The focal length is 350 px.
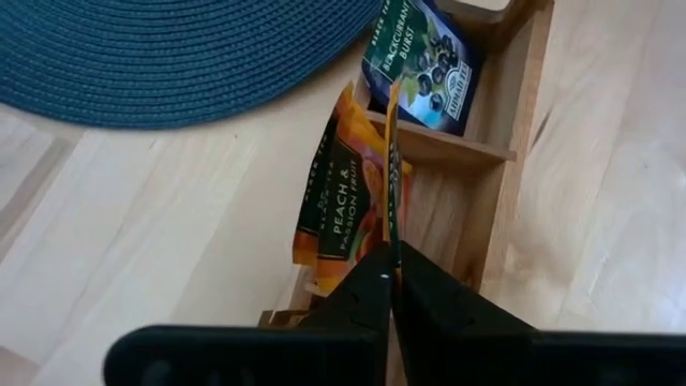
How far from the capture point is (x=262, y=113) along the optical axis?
8.07 inches

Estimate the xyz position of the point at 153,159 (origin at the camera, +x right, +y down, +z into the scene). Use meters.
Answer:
(-0.110, -0.021, 0.198)

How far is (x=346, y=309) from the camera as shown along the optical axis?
0.207ft

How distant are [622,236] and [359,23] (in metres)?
0.200

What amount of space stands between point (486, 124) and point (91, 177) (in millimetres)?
222

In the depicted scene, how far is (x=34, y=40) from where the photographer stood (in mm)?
206

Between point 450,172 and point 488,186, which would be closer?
point 488,186

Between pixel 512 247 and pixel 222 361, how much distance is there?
0.632 ft

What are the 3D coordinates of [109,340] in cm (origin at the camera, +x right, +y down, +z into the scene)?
(-12.4, 7.6, 18.0)

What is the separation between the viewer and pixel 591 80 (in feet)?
0.706

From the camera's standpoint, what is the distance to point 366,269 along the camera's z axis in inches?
3.23

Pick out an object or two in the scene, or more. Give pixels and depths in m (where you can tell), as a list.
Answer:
- black sachet [421, 62]: 0.170 m
- orange-red tea sachet [391, 161]

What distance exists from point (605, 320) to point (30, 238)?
319 millimetres

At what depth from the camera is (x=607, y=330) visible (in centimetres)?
18.9

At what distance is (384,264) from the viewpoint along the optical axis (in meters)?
0.086

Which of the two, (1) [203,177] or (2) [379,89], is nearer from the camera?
(2) [379,89]

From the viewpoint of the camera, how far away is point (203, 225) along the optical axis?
19.3 cm

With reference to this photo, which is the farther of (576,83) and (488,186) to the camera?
(576,83)
